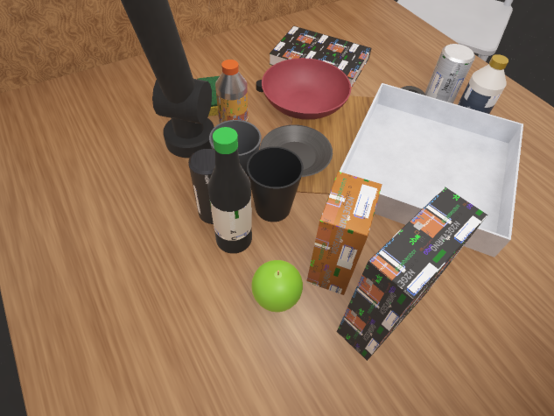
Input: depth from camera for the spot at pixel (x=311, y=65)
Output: 907mm
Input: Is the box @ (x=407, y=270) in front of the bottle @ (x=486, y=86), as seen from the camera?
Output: yes
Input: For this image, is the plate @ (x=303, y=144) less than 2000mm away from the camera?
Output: yes
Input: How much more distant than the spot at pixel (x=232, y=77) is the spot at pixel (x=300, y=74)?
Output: 177mm
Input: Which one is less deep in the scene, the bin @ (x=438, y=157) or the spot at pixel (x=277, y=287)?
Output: the spot at pixel (x=277, y=287)
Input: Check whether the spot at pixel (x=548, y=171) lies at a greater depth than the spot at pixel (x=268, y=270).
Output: yes
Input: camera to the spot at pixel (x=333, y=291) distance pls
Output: 619mm
